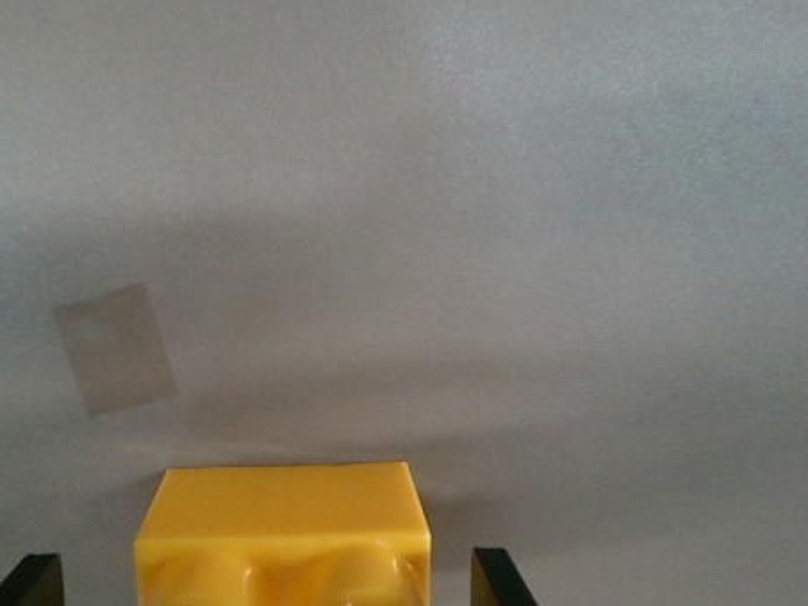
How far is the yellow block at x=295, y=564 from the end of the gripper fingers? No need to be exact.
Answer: approximately 2 centimetres
